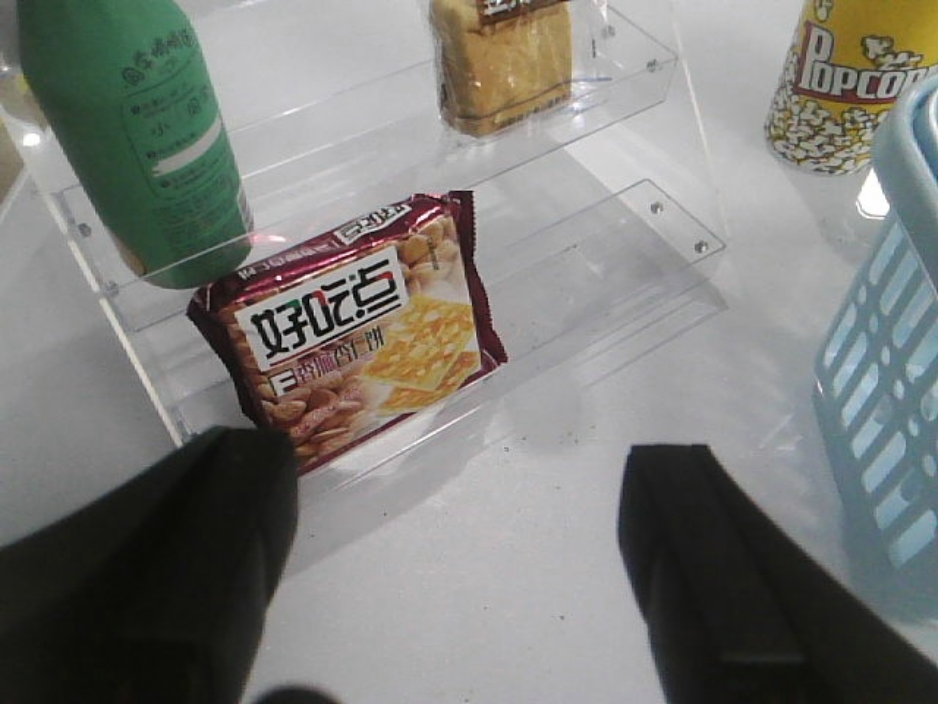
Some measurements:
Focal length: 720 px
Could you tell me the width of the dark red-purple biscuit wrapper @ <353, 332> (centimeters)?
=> That'd be about 13.6 centimeters.
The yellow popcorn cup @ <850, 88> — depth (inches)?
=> Depth: 19.6 inches.
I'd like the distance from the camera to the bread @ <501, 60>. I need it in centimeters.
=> Close to 38.8 centimeters.
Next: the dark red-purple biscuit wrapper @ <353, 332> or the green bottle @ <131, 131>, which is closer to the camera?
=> The green bottle is nearer.
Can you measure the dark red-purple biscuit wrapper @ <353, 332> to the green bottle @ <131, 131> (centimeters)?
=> ~13.0 centimeters
